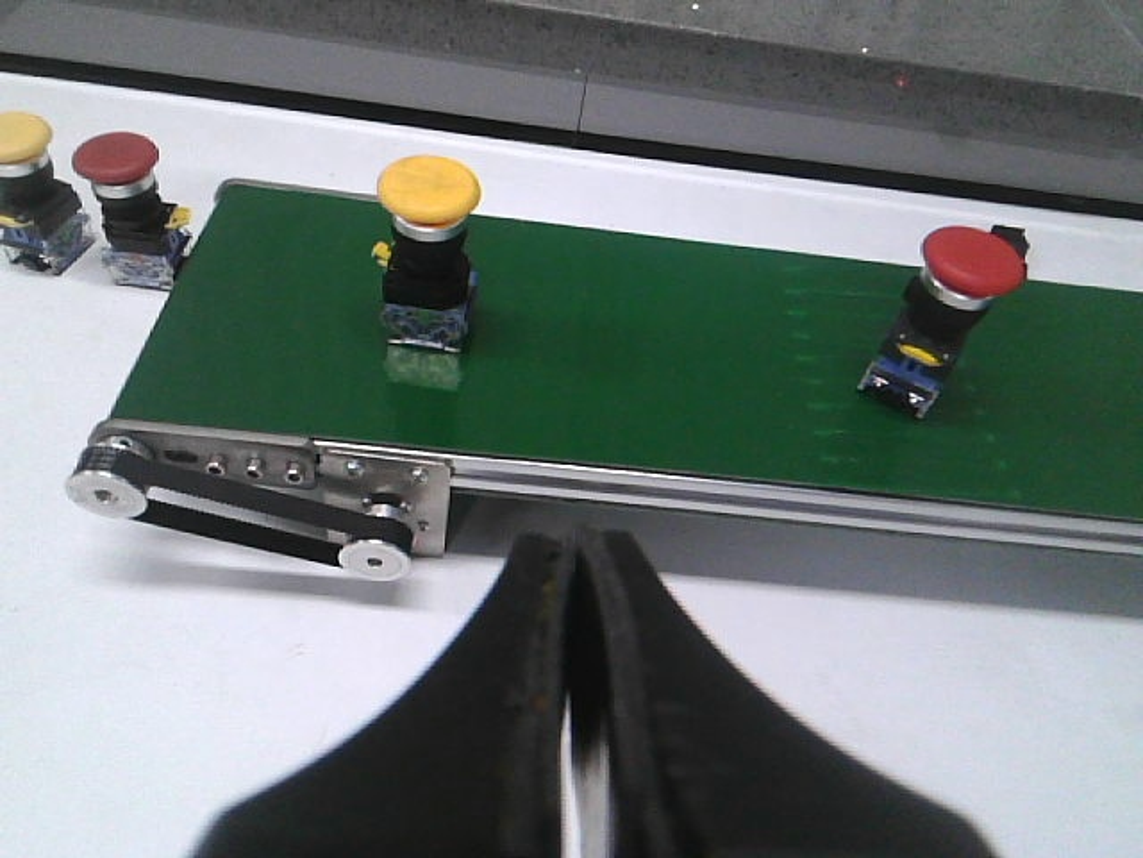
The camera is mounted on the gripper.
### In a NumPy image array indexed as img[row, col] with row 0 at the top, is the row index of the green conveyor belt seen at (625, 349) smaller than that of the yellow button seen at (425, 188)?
no

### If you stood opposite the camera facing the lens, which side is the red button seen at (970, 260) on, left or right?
left

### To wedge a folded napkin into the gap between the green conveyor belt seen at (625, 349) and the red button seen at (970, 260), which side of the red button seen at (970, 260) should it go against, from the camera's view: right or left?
left

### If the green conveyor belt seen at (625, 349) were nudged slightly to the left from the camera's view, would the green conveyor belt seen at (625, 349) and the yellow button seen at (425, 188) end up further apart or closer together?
closer together

